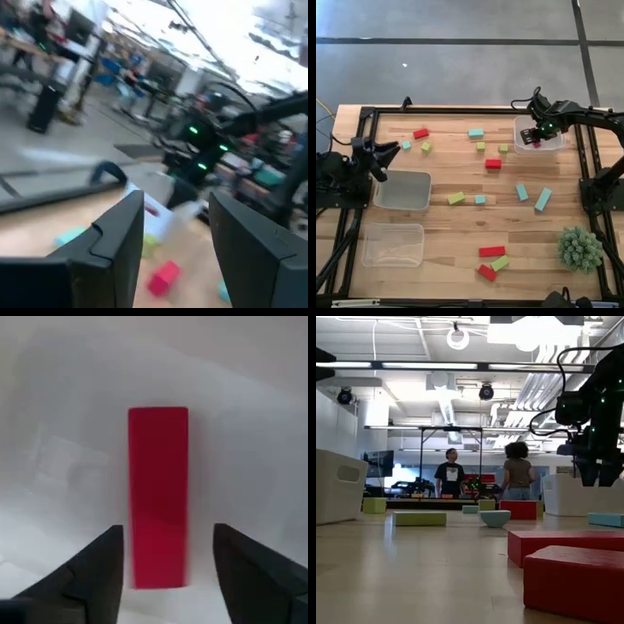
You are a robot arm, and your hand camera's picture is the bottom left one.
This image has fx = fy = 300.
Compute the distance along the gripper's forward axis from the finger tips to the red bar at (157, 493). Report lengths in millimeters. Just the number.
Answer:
23
